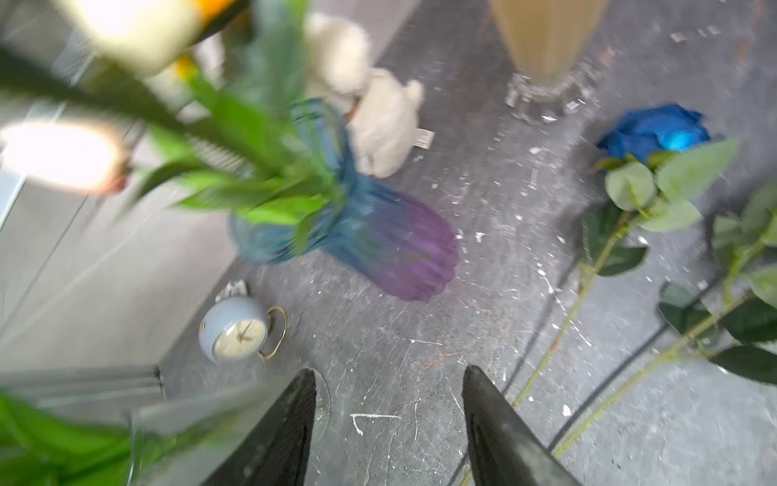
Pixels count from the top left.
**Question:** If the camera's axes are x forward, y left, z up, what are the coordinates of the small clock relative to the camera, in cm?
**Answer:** (37.7, 21.2, -11.8)

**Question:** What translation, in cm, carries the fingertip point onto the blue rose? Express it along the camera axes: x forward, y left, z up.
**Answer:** (11.7, -21.7, 12.7)

